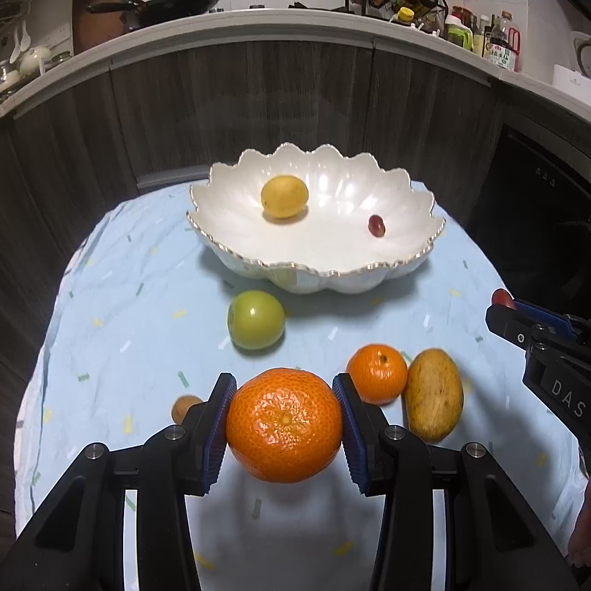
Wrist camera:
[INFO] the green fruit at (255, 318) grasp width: 2 in
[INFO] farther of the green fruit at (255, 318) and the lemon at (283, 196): The lemon
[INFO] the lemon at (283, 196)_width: 2 in
